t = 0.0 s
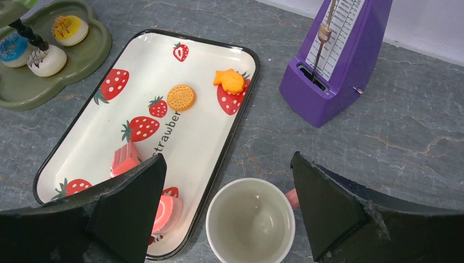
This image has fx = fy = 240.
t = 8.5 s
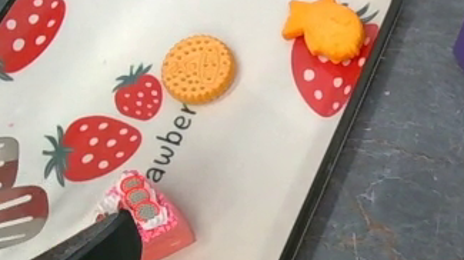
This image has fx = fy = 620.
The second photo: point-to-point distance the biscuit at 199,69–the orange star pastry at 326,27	0.085 m
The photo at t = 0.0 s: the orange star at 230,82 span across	0.036 m
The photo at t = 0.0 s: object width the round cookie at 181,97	0.050 m
